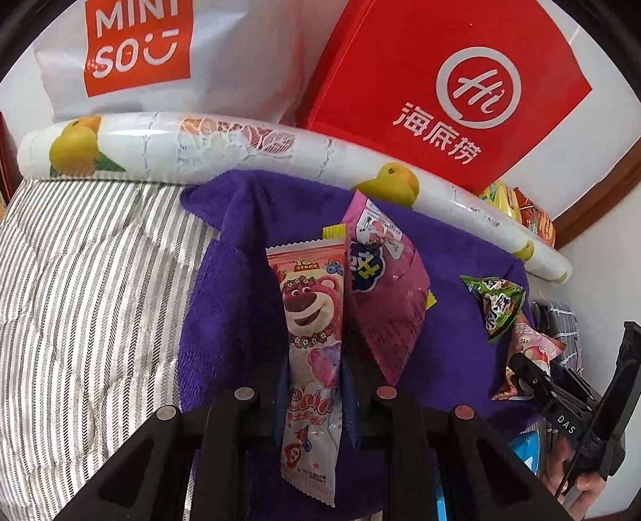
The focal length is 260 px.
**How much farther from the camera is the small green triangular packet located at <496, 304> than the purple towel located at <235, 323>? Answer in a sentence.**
Seen from the camera, the small green triangular packet located at <496, 304> lies further off than the purple towel located at <235, 323> by about 9.7 cm.

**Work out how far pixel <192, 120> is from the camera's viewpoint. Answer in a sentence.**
Relative to the camera, pixel <192, 120> sits at a depth of 13.4 cm.

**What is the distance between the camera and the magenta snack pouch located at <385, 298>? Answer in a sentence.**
From where the picture was taken, the magenta snack pouch located at <385, 298> is about 12.1 cm away.

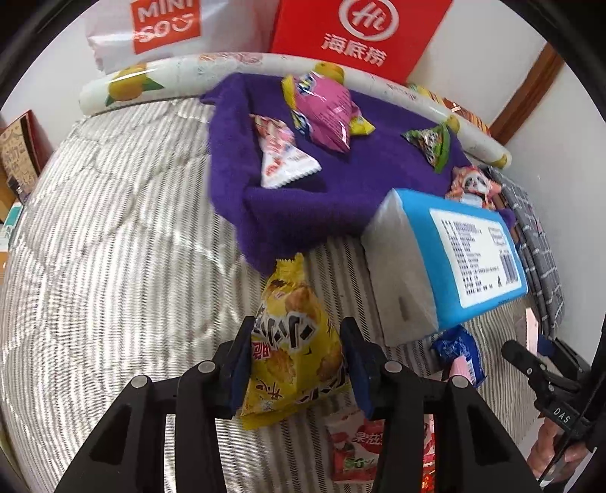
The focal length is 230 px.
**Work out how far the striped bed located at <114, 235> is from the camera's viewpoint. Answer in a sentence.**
Relative to the camera, the striped bed located at <114, 235> sits at a depth of 13.0 cm.

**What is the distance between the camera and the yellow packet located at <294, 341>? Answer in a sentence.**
From where the picture was taken, the yellow packet located at <294, 341> is about 8.8 cm away.

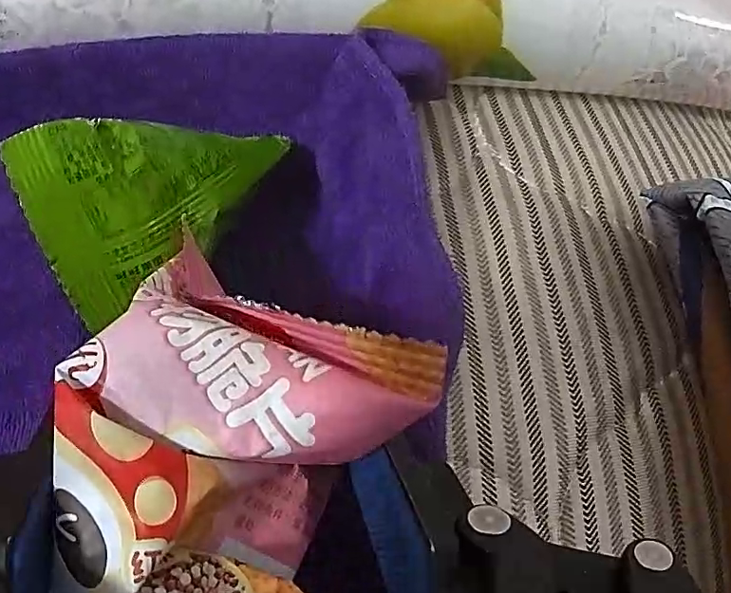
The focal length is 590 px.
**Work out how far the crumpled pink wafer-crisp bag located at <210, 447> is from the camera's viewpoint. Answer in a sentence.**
Relative to the camera, the crumpled pink wafer-crisp bag located at <210, 447> sits at a depth of 8.2 cm.

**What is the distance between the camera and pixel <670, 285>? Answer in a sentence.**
From where the picture was taken, pixel <670, 285> is about 19.6 cm away.

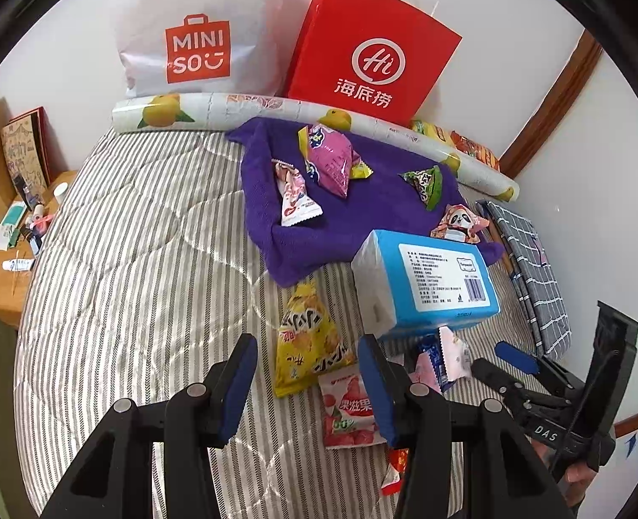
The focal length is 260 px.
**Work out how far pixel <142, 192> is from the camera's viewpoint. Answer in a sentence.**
Relative to the camera, pixel <142, 192> sits at a depth of 23.6 cm.

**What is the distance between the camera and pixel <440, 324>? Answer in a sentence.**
From where the picture was taken, pixel <440, 324> is about 21.9 cm away.

